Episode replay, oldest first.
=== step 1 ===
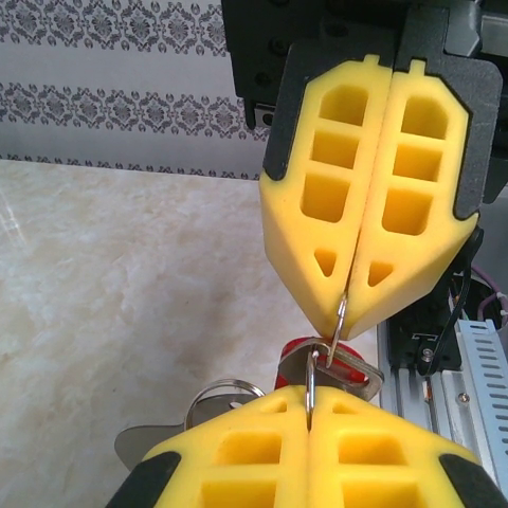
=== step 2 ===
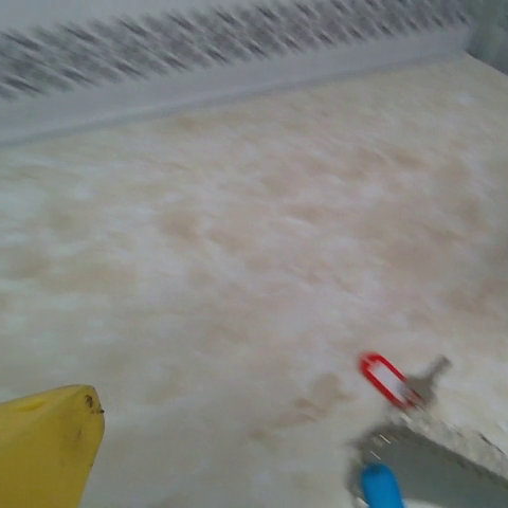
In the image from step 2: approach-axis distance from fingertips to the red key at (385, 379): 168 mm
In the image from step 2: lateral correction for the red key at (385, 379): right: 57 mm
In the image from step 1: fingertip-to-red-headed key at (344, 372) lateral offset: right: 8 mm
